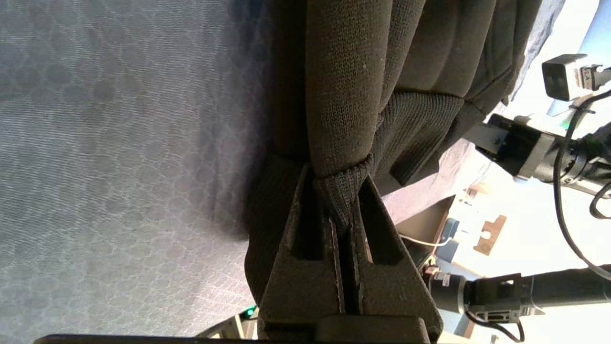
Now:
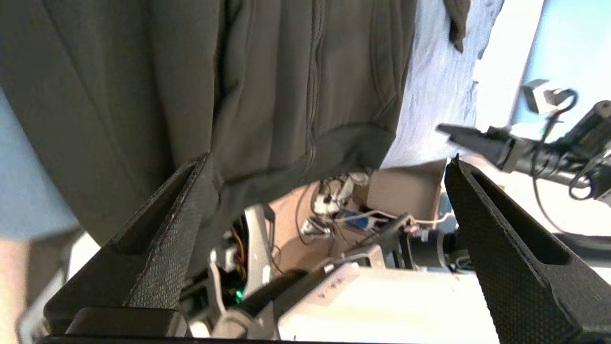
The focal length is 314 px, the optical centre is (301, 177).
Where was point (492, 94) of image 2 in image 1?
hidden
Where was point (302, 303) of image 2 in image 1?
out of view
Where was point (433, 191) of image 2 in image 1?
[440, 215]
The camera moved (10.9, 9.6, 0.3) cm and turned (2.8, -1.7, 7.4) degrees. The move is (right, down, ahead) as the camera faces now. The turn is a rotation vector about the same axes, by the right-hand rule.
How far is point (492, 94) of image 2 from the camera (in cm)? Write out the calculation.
Match in image 1: hidden, so can't triangulate
Estimated depth ≈ 122.3 cm
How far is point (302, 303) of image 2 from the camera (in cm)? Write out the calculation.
Match in image 1: out of view, so can't triangulate
Estimated depth ≈ 44.5 cm
